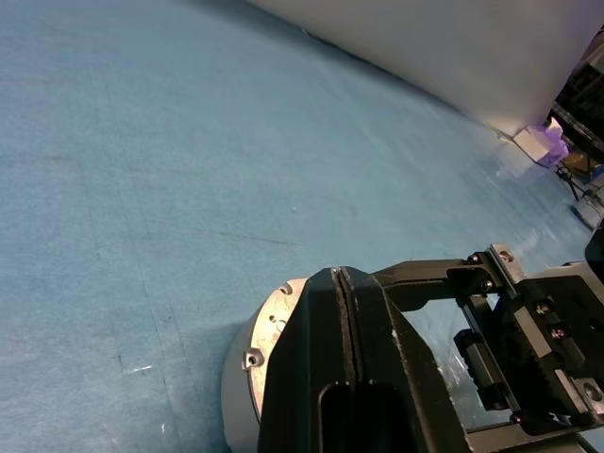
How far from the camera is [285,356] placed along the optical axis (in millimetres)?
71

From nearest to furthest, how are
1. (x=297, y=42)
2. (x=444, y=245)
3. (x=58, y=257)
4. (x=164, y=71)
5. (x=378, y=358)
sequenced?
(x=378, y=358) → (x=58, y=257) → (x=164, y=71) → (x=444, y=245) → (x=297, y=42)

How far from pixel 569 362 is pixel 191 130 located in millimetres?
234

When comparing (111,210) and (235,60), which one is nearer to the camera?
(111,210)

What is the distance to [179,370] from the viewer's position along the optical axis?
0.478 ft

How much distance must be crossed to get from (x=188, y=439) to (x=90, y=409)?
3.6cm

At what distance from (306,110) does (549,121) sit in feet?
2.749

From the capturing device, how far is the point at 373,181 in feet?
1.125

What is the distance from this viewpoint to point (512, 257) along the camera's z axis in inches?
6.46

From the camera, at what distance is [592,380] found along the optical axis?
0.125 m

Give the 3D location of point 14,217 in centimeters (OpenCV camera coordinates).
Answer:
(-12.0, -0.5, 15.1)

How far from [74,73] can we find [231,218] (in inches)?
5.26

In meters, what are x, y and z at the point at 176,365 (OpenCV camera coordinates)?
(-0.050, 0.054, 0.146)

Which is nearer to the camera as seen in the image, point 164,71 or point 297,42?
point 164,71

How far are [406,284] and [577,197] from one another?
3.152ft

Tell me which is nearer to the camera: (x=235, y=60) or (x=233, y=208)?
(x=233, y=208)

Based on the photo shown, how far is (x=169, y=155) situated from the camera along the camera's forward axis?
8.67 inches

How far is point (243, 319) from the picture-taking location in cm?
17.6

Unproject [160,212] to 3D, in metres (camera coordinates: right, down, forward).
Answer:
(-0.073, -0.009, 0.189)

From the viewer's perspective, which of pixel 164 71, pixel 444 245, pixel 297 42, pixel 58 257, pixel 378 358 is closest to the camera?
pixel 378 358

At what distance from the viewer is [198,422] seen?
0.457ft

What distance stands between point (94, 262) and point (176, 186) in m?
0.067

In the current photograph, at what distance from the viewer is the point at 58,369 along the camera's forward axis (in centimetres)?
12.7
